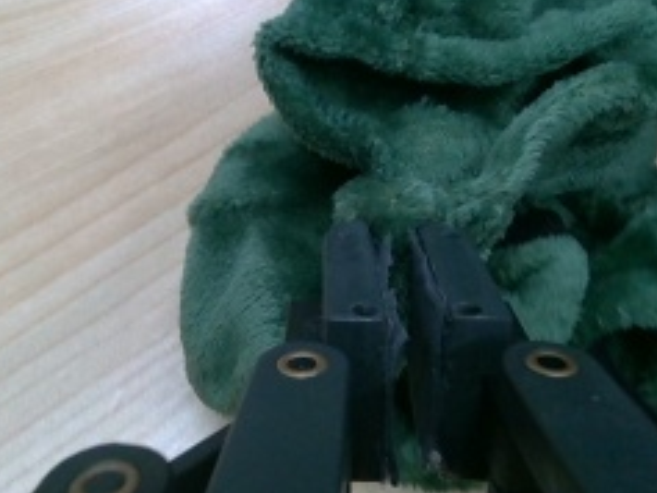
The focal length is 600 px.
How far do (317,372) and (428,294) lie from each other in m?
0.022

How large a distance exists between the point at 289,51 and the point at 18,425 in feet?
0.400

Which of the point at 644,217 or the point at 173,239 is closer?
the point at 644,217

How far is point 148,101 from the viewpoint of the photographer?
0.214 metres

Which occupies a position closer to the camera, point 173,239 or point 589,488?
point 589,488

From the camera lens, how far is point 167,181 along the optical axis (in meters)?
0.199

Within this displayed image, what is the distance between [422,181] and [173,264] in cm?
10.1

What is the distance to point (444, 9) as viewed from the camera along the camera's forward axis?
136 mm

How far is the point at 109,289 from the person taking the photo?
180 mm

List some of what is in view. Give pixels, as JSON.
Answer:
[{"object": "cloth", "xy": [519, 123]}]

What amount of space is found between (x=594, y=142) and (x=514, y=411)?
9.4 cm

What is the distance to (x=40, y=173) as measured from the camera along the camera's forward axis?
196 millimetres

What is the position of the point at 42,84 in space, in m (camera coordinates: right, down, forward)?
(-0.102, -0.058, 0.213)

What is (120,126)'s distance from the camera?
208 millimetres

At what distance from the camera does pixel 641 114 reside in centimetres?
13.3

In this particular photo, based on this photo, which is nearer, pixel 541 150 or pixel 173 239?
pixel 541 150

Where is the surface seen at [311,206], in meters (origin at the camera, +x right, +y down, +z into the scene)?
(-0.004, -0.010, 0.144)

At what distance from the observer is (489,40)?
0.445 feet
